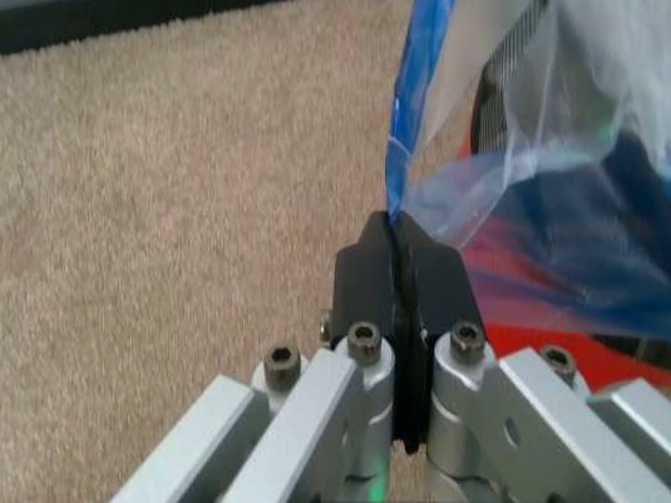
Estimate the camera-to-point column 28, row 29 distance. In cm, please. About 45.0 centimetres.
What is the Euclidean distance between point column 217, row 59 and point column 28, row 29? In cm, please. About 20.4 centimetres.
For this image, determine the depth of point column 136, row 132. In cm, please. About 43.0 centimetres.
